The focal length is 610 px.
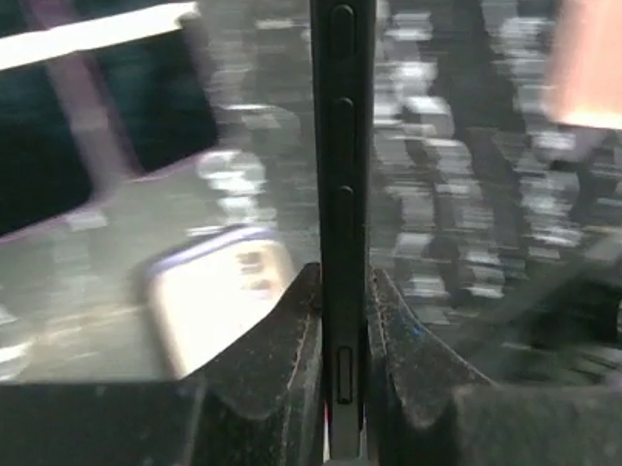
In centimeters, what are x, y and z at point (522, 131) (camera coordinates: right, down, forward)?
(18.8, -9.0, 52.1)

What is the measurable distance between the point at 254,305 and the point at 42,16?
196 mm

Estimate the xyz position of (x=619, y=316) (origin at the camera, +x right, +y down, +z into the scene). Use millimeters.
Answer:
(284, 77, 537)

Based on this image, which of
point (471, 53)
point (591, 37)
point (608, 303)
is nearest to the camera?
point (591, 37)

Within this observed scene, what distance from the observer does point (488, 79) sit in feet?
1.625

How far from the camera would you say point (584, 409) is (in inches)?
1.30

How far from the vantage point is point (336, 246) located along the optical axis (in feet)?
0.321

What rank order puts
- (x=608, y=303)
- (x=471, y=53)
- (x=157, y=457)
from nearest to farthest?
(x=157, y=457), (x=471, y=53), (x=608, y=303)

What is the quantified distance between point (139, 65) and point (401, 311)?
0.903 feet

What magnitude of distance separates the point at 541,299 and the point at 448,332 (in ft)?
0.390

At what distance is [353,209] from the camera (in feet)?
0.297

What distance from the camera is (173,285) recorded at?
0.346 meters

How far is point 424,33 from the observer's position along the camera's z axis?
45.4 centimetres

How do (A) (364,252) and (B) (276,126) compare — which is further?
(B) (276,126)

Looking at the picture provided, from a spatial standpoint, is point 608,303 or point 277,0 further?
point 608,303

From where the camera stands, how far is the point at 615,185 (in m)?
0.606

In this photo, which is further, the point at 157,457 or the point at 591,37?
the point at 591,37

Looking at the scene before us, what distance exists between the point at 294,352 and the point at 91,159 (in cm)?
27.1

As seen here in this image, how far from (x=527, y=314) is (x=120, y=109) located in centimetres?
38.7

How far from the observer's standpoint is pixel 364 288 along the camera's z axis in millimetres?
105

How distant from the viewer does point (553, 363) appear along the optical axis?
21.91 inches

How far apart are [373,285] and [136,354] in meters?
0.259

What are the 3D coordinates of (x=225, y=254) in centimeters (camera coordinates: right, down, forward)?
(-5.0, 1.3, 36.4)
